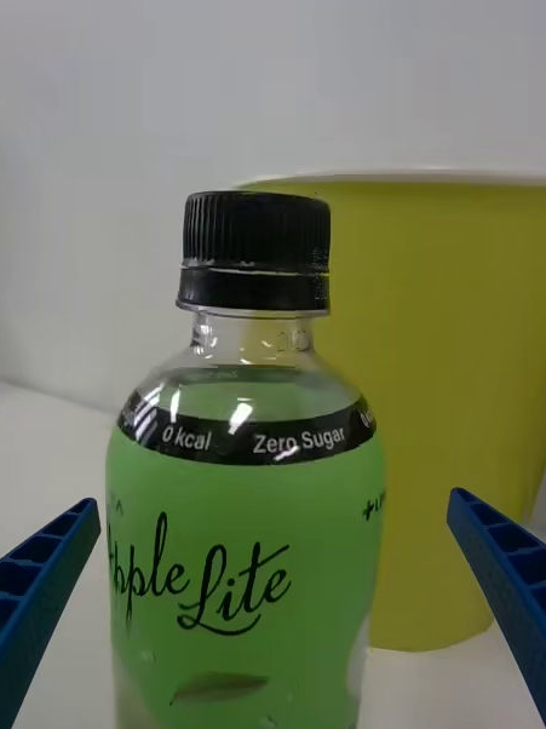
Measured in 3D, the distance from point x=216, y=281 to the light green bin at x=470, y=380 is 14.0 cm.
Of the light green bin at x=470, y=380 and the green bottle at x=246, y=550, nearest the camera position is the green bottle.
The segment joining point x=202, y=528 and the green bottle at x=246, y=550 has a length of 0.8 cm.
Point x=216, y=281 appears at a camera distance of 8.8 cm.
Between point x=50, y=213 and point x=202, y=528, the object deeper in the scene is point x=50, y=213.
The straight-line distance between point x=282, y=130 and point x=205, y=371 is 36.2 cm.
